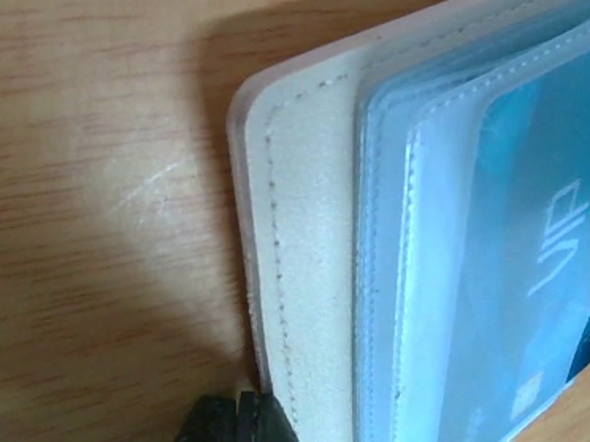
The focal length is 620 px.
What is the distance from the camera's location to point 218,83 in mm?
67

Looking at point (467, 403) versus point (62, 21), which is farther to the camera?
point (467, 403)

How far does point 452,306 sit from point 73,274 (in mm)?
54

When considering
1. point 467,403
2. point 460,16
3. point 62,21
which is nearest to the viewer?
point 62,21

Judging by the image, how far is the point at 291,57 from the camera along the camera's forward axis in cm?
7.1

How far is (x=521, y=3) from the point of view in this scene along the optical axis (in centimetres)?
8.1

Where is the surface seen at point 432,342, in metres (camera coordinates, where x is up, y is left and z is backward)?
(-0.018, -0.020, -0.094)

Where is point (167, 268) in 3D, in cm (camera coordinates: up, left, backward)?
(-0.6, 1.6, -7.6)

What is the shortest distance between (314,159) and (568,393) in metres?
0.142

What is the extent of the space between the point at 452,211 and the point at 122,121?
0.139 feet

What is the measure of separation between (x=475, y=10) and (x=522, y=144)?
0.72 inches

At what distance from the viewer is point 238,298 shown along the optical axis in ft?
0.283

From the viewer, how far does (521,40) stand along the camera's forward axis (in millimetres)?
79

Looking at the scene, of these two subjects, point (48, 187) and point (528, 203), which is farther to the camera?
point (528, 203)

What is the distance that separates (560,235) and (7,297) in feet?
0.272

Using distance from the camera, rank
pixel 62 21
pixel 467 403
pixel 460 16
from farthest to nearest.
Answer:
pixel 467 403, pixel 460 16, pixel 62 21

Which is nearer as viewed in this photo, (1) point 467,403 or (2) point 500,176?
(2) point 500,176

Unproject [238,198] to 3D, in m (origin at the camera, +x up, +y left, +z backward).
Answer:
(0.003, 0.007, -0.072)

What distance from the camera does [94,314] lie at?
73 millimetres

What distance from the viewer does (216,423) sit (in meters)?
0.082

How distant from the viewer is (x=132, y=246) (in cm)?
7.2

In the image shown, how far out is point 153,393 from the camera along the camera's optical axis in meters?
0.086
